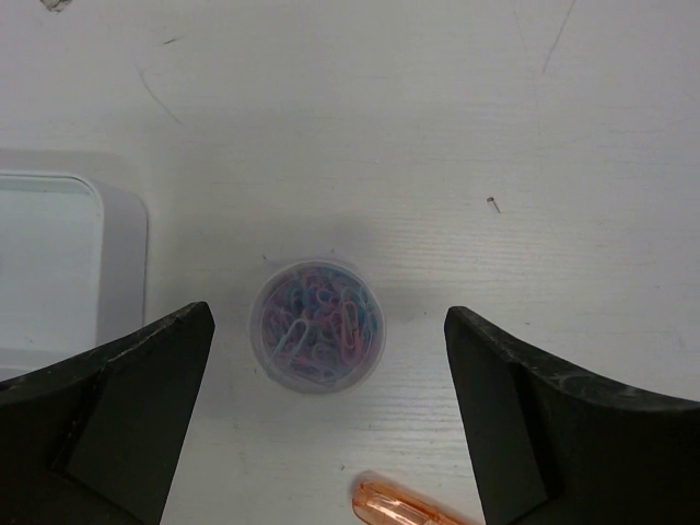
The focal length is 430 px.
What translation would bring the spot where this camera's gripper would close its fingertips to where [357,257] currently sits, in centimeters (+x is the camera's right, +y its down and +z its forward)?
(1.4, -2.2, 8.0)

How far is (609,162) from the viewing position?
22.3 centimetres

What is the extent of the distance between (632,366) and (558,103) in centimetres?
14.4

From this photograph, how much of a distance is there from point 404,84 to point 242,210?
0.11 meters

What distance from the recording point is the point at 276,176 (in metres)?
0.23

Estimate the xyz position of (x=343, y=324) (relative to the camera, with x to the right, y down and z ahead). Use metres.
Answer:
(0.001, 0.024, 0.178)

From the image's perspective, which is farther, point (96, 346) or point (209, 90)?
point (209, 90)

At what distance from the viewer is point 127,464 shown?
0.312 ft

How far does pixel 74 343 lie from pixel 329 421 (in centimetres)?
14.6

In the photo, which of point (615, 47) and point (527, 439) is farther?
point (615, 47)

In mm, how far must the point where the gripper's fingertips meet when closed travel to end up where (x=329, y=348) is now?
34

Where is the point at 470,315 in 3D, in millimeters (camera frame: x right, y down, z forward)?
(39, 15, 131)

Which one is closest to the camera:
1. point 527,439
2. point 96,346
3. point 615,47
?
point 527,439

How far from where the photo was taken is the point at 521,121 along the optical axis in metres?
0.23

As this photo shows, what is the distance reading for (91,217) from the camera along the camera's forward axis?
9.12 inches

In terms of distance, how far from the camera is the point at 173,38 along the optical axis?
0.23 meters

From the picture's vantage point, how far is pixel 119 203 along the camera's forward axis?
208mm

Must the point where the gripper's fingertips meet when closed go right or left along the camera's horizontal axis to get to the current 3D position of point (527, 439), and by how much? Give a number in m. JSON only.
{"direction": "right", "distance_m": 0.042}

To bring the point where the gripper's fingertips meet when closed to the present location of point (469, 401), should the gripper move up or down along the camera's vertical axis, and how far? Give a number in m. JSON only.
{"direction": "down", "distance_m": 0.022}

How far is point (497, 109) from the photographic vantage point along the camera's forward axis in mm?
225

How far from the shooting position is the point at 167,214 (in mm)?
235

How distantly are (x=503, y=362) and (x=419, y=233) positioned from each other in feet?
0.45

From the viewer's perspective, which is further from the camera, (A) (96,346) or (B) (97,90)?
(B) (97,90)

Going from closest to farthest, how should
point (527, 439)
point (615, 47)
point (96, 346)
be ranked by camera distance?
point (527, 439) → point (96, 346) → point (615, 47)

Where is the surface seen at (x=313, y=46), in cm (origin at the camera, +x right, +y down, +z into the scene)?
(-1.5, -11.9, 23.0)

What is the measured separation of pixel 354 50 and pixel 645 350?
0.725 feet

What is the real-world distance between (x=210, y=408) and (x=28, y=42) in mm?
227
